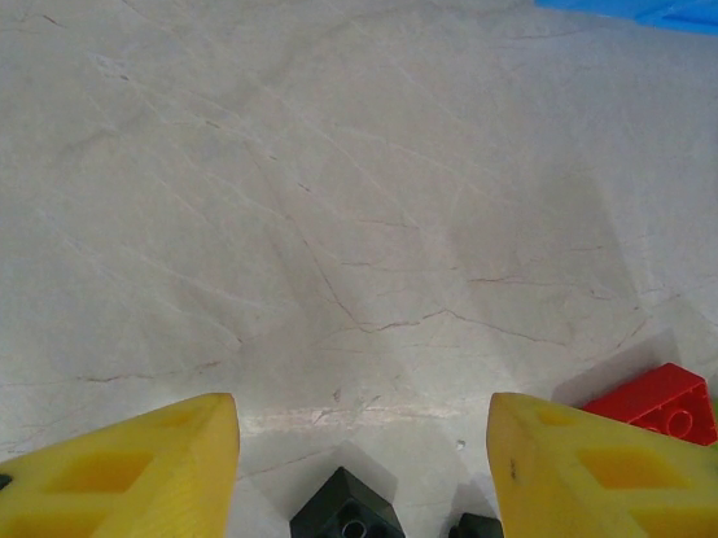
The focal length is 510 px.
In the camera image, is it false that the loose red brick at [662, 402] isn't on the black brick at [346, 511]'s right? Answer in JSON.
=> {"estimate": "yes"}
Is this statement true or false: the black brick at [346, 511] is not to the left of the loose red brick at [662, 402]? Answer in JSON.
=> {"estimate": "false"}
